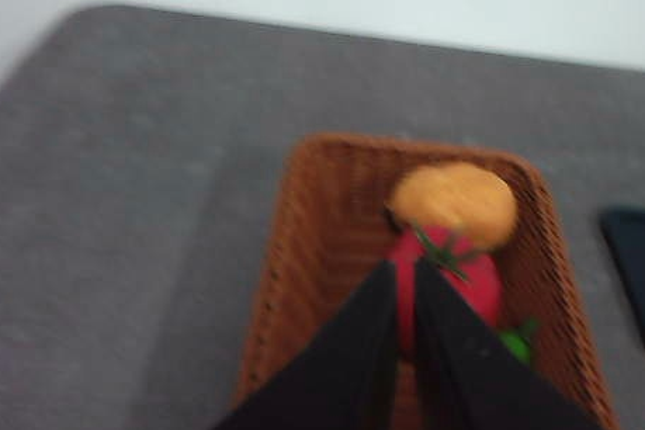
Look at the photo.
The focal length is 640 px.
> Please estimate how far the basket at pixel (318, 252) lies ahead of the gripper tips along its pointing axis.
281 mm.
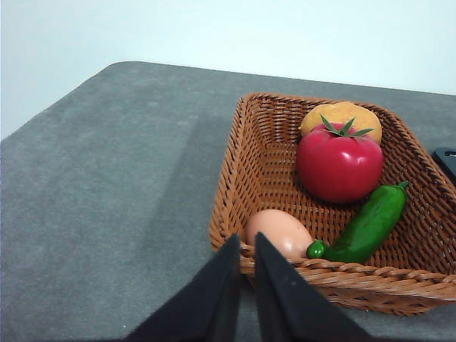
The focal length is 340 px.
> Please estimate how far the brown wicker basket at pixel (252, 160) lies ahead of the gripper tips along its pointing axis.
223 mm.
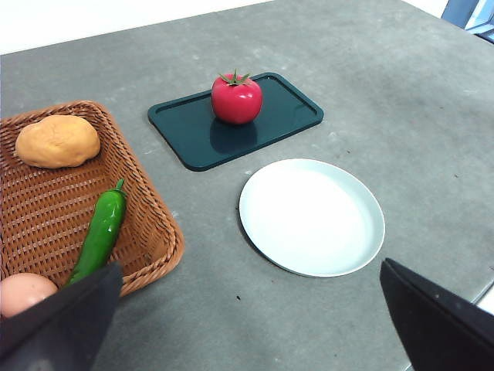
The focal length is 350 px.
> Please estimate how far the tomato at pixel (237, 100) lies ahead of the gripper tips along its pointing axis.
430 mm.
